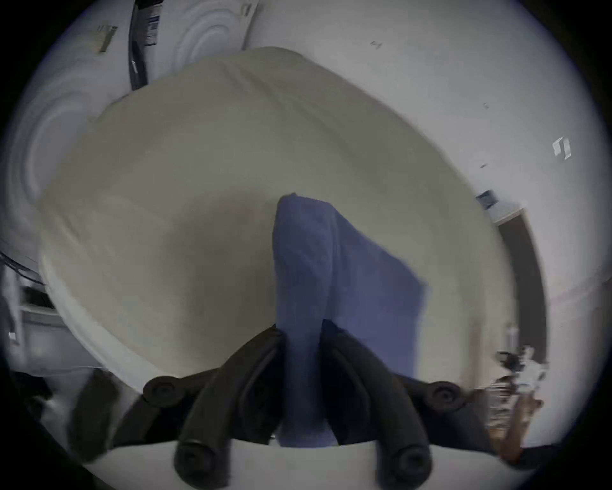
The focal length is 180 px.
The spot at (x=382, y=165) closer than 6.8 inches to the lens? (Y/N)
N
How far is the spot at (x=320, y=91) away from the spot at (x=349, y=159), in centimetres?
31.0 centimetres
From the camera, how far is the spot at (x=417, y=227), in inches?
13.1 inches, roughly.
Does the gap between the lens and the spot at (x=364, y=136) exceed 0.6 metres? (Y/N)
N
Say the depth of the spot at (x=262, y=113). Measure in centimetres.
Depth: 27.7 centimetres.
